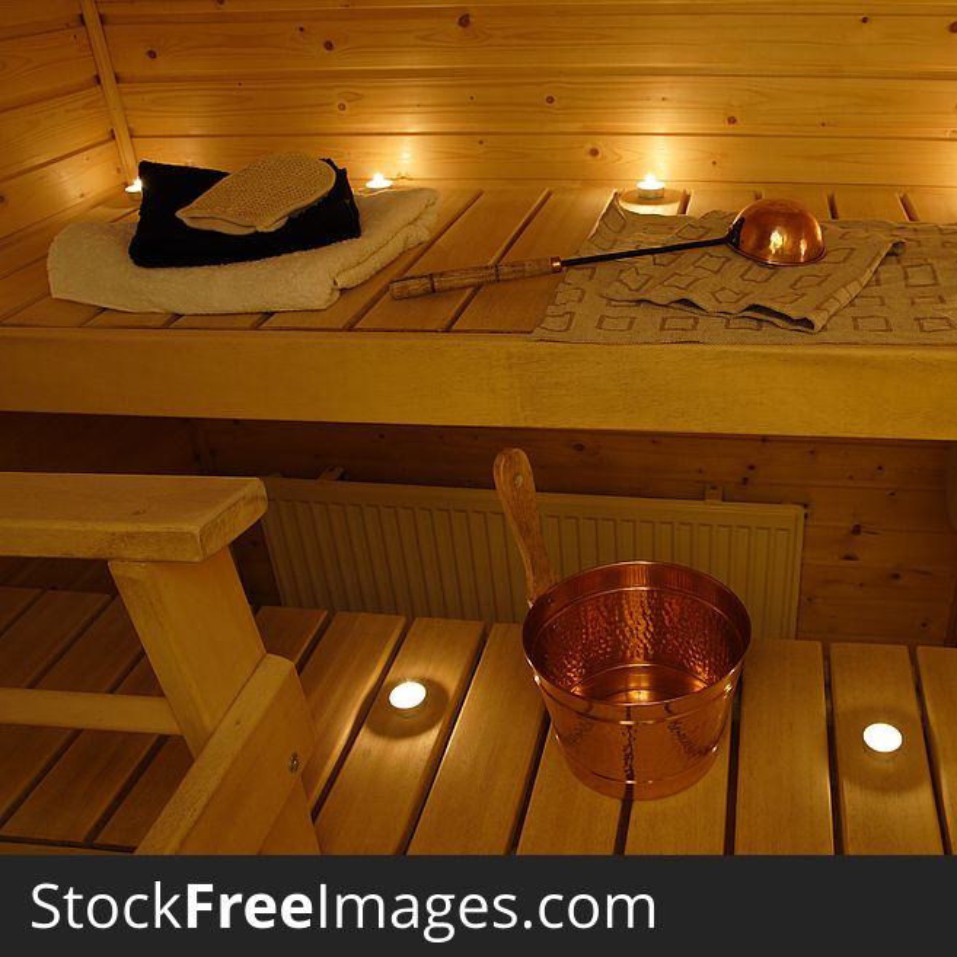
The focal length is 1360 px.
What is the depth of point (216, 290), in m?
1.350
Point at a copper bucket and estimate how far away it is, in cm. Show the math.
Location: (625, 659)
Edges: (506, 452), (698, 778)
Span in pixels = √((698 − 506)² + (778 − 452)²) = 378 px
Actual span ≈ 37.5 cm
Distance from the camera = focal length × actual span / span in pixels = 1360 × 37.5 / 378 = 134.9 cm
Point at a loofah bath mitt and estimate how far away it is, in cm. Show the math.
Location: (261, 195)
Edges: (184, 222), (332, 169)
Span in pixels = √((332 − 184)² + (222 − 169)²) = 157 px
Actual span ≈ 16.6 cm
Distance from the camera = focal length × actual span / span in pixels = 1360 × 16.6 / 157 = 143.8 cm
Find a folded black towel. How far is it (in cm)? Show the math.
Location: (223, 246)
Edges: (139, 220), (357, 223)
Span in pixels = √((357 − 139)² + (223 − 220)²) = 218 px
Actual span ≈ 22.8 cm
Distance from the camera = focal length × actual span / span in pixels = 1360 × 22.8 / 218 = 142.2 cm
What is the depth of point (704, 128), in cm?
169.5
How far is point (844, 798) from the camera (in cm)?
128.0
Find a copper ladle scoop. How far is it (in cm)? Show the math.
Location: (745, 235)
Edges: (389, 287), (820, 226)
Span in pixels = √((820 − 389)² + (287 − 226)²) = 435 px
Actual span ≈ 45.1 cm
Distance from the camera = focal length × actual span / span in pixels = 1360 × 45.1 / 435 = 141.0 cm
